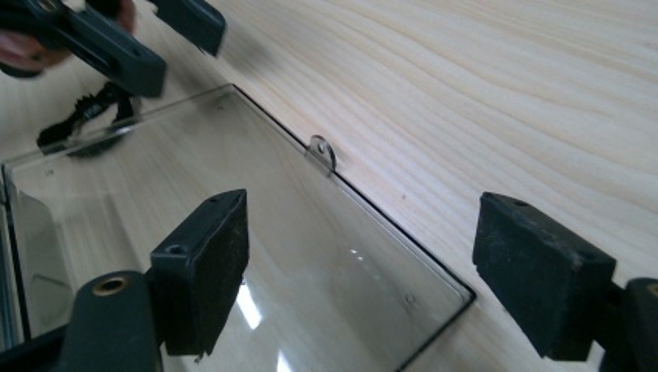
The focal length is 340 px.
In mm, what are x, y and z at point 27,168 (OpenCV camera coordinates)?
(-209, -12, 232)

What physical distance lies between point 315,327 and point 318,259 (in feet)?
0.088

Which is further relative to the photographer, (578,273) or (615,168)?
(615,168)

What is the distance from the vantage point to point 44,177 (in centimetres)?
22.1

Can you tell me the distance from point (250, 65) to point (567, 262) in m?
0.214

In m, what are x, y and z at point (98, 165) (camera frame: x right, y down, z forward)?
(-0.146, -0.013, 0.213)

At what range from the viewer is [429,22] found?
0.205m

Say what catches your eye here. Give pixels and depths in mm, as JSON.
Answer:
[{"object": "lid", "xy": [193, 179], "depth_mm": 185}]

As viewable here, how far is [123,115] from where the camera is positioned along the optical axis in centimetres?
23.1

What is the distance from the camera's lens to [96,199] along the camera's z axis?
0.196 meters

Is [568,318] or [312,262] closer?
[568,318]

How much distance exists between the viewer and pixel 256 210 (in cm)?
16.3

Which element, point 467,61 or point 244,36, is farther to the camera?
point 244,36

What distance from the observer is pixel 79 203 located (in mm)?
198

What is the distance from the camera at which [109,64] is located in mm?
146

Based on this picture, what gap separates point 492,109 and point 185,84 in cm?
19.7

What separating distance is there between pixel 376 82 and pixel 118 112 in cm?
17.8

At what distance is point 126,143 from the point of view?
218 millimetres
